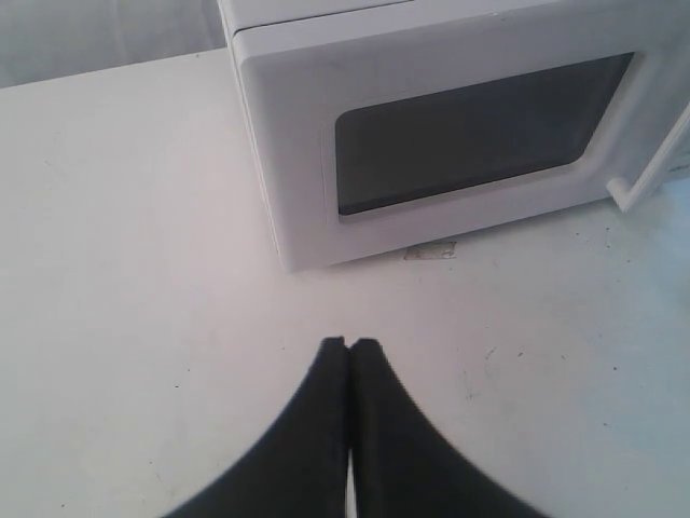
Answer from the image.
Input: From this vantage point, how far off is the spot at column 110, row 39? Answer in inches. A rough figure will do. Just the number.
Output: 29
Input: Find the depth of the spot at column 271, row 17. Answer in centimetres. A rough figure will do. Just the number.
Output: 31
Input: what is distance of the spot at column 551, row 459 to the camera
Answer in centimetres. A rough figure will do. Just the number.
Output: 40
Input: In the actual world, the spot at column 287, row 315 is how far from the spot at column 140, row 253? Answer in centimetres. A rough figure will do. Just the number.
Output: 16
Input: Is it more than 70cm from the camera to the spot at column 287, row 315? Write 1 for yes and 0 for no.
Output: 0
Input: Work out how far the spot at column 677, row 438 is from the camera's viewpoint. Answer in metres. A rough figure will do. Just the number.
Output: 0.41
